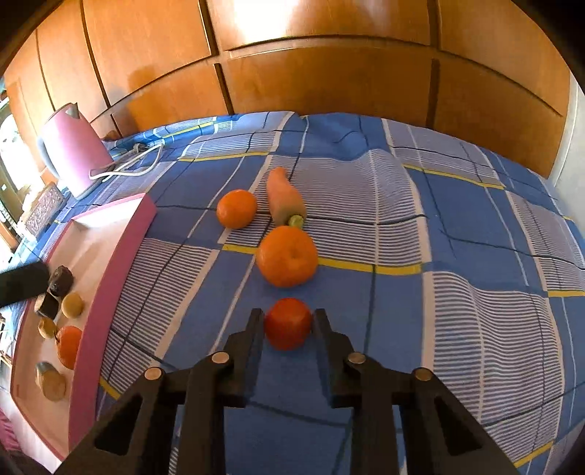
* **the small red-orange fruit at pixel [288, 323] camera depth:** 0.115 m.
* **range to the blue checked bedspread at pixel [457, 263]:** 0.144 m.
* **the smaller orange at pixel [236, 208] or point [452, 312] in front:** Point [452, 312].
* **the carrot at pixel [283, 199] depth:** 0.181 m.
